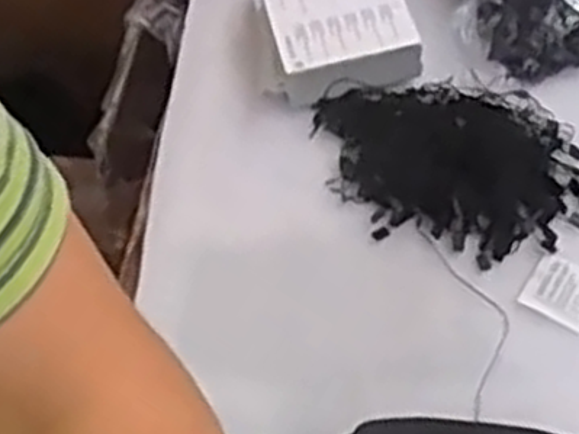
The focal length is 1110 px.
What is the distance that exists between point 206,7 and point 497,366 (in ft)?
1.148

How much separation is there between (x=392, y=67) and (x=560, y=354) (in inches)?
8.58

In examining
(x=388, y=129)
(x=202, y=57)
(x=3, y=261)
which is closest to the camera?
(x=3, y=261)

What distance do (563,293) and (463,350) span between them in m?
0.067

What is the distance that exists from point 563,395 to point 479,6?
0.285 m

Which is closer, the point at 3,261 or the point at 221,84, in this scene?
the point at 3,261

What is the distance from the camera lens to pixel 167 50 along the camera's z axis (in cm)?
103.5

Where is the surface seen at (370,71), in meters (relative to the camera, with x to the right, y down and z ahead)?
(0.053, -0.095, 0.720)

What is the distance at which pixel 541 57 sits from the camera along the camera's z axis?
0.720 m

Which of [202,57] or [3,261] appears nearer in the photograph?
[3,261]

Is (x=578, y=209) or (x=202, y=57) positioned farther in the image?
(x=202, y=57)

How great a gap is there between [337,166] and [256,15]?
15.2cm

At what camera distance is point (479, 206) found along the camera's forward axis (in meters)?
0.664

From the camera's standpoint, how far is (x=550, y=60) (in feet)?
2.367

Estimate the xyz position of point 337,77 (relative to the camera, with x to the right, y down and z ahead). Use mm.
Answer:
(32, -92, 728)

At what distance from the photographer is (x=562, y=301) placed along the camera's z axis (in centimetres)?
62.9

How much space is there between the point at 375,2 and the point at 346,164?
121 mm

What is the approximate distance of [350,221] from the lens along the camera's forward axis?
68.2 centimetres

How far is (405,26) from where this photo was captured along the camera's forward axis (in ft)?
2.356

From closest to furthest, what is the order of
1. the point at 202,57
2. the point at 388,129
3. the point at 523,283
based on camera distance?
1. the point at 523,283
2. the point at 388,129
3. the point at 202,57

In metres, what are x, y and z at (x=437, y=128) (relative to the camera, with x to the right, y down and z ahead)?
(0.093, -0.055, 0.688)

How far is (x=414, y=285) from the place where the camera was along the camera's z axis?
2.139ft

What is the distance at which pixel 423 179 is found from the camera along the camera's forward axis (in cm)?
68.1
